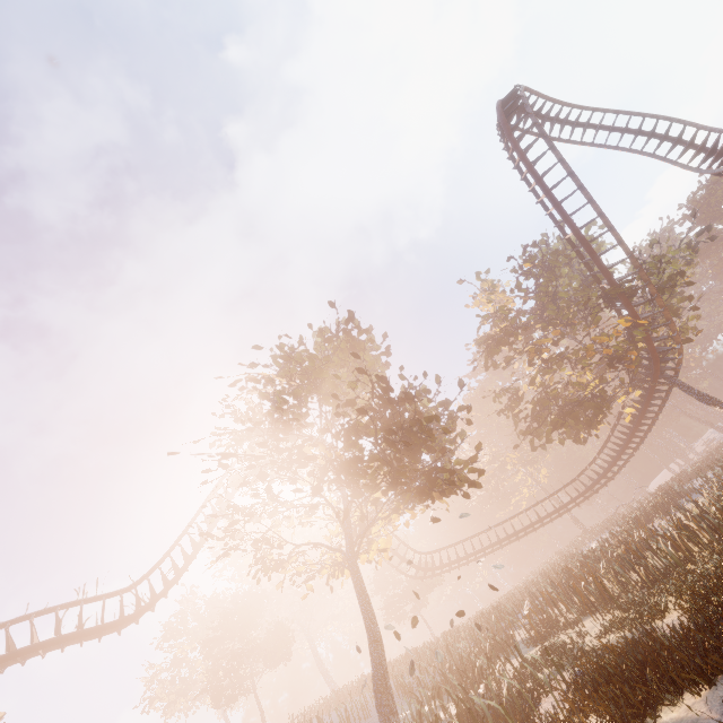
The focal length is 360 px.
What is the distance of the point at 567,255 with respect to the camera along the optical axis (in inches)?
961

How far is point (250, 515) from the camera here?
42.4ft

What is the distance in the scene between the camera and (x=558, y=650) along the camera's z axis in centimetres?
1137

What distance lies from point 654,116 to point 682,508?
81.3 feet

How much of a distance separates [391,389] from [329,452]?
3.25m

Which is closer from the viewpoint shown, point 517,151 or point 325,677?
point 517,151

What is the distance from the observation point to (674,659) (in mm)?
6070

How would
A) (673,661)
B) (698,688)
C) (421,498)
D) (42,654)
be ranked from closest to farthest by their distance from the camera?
(698,688) < (673,661) < (421,498) < (42,654)

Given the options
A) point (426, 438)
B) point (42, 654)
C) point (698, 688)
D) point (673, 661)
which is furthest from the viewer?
point (42, 654)

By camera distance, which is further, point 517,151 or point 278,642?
point 278,642

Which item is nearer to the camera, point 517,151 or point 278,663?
point 517,151

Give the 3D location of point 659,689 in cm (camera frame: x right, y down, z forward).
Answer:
(467, 515, 568)

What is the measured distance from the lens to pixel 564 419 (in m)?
22.6

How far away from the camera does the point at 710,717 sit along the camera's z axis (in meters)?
4.61

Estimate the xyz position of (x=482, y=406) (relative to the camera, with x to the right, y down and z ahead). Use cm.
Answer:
(1942, 714, 5781)

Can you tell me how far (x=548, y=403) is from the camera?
24062 mm

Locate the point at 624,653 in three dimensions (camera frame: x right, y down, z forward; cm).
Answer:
(563, 626, 775)

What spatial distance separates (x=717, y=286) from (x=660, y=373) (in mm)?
66188

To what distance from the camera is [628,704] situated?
564 cm

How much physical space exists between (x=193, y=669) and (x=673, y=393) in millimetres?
78541

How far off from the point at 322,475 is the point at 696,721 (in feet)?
33.0

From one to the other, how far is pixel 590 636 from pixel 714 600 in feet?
16.4

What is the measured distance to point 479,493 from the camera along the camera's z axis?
56344mm
